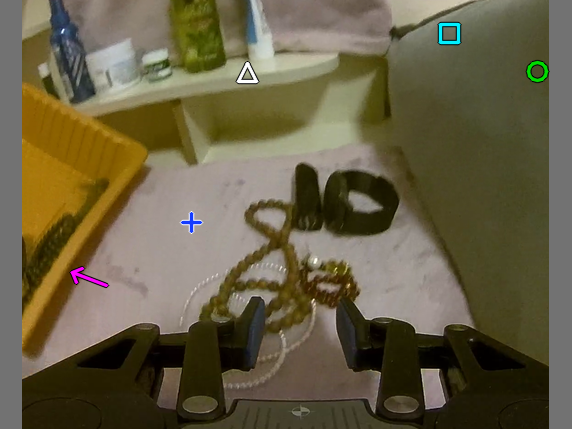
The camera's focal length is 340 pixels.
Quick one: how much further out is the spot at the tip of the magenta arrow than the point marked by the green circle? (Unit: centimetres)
Estimated 12.9cm.
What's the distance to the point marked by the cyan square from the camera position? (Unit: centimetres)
It's roughly 21.1cm from the lens.
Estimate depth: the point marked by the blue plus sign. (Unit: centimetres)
29.5cm from the camera.
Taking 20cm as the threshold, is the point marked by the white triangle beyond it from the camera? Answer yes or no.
Yes
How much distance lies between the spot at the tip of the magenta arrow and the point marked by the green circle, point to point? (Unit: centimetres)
Roughly 37.2cm in a straight line.
